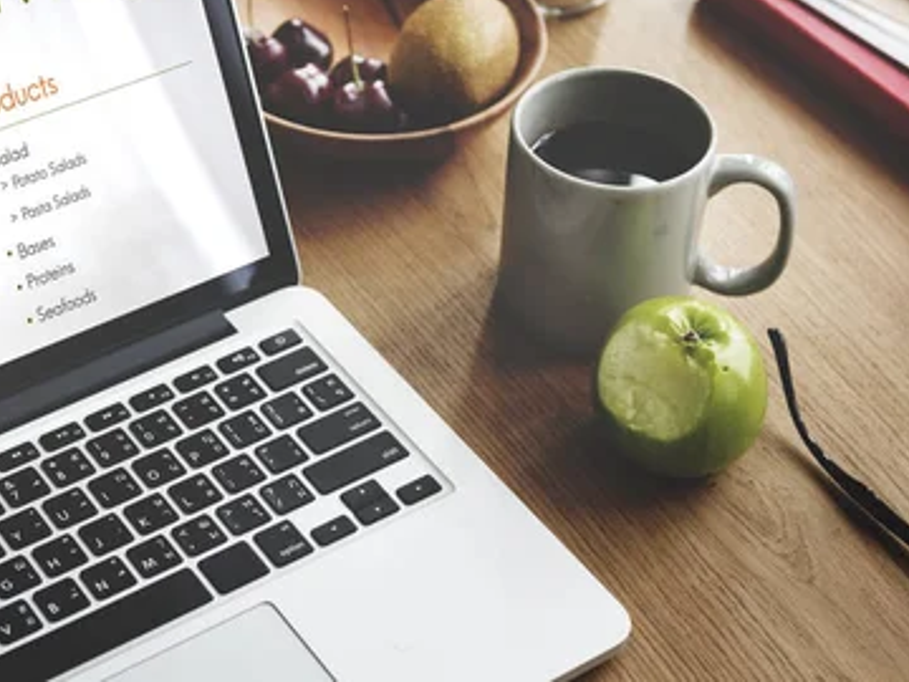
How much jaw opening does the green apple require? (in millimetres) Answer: 69
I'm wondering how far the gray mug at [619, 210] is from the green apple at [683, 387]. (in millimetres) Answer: 74
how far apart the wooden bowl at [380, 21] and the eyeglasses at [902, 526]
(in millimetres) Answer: 366
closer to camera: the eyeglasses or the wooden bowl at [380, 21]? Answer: eyeglasses
